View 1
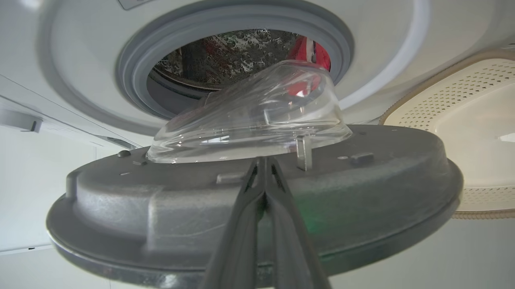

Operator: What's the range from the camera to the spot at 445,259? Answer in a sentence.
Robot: The range from the camera to the spot at 445,259 is 37.4 centimeters.
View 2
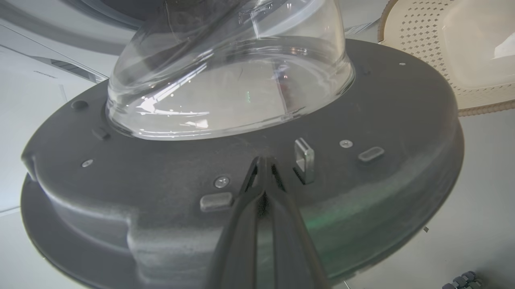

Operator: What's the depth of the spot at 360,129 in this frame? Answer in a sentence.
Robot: The z-distance from the camera to the spot at 360,129 is 13.9 centimeters.
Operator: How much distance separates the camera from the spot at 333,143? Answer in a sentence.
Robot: The camera is separated from the spot at 333,143 by 13.4 centimeters.
